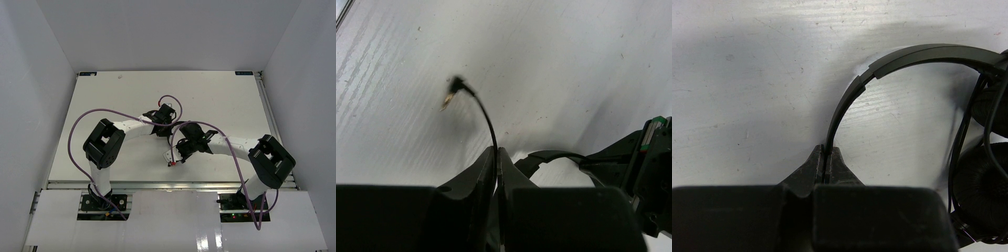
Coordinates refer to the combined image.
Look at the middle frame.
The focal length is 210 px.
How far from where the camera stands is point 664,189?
12.2 cm

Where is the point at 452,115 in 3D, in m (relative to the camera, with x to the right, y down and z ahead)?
(-0.040, -0.010, 0.160)

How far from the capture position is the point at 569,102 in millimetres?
199

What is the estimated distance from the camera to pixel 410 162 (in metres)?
0.156

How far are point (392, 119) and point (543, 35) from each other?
137mm

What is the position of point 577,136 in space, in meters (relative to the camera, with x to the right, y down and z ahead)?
(0.076, 0.007, 0.213)

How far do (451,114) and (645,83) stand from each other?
21.8 cm

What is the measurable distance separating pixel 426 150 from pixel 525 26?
0.126 metres

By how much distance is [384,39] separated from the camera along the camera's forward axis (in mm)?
132

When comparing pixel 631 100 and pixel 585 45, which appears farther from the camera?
pixel 631 100

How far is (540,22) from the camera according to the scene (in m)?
0.169

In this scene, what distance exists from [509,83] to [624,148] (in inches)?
4.16

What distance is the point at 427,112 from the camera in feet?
0.500

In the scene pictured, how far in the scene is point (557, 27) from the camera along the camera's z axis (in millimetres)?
176

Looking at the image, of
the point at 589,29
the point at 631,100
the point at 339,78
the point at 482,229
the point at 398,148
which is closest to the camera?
the point at 482,229

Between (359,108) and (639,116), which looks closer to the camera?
(359,108)

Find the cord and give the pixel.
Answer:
[487,118]

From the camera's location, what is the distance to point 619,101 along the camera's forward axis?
224 mm
